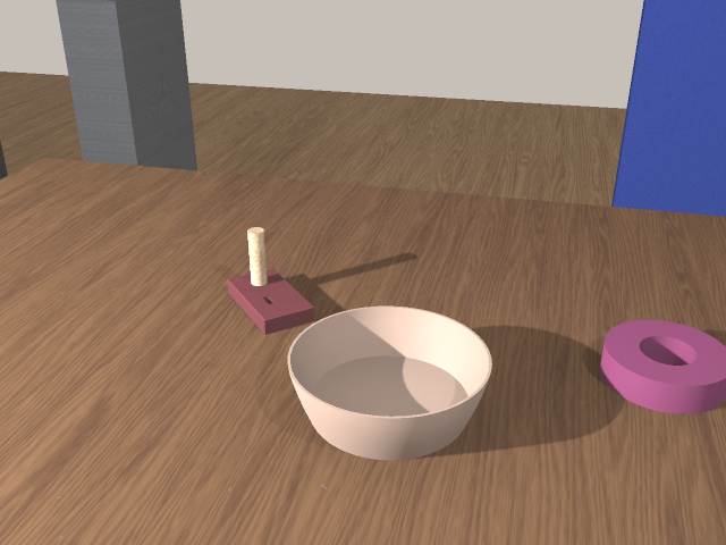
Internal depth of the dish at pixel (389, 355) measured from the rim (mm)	29
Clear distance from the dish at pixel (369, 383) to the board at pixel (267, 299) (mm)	56
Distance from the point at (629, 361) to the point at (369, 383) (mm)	149
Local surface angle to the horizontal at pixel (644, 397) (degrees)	90
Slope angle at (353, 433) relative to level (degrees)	73
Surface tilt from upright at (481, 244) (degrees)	90
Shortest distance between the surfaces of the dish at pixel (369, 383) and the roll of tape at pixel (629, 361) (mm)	78
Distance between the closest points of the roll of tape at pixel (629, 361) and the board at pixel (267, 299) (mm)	185
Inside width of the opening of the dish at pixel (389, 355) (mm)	107
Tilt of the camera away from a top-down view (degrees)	63
